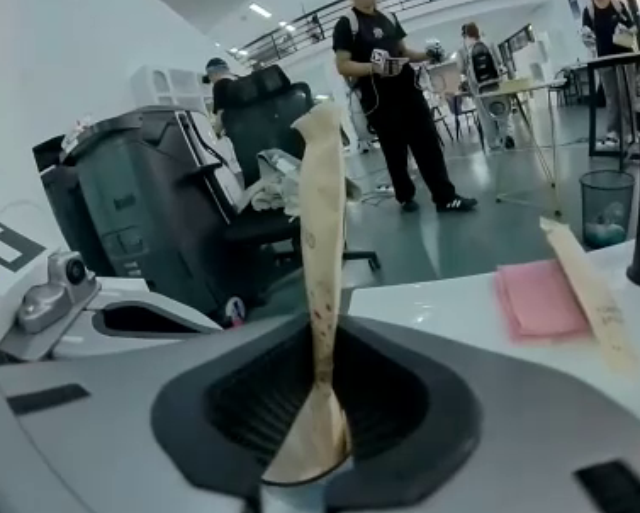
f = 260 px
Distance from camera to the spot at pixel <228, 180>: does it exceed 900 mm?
Yes.

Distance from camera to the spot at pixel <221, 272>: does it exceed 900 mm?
Yes.

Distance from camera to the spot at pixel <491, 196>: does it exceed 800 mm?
Yes.

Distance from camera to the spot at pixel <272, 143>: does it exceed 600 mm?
Yes.

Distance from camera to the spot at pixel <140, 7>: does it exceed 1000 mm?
Yes.

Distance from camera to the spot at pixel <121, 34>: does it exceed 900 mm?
Yes.

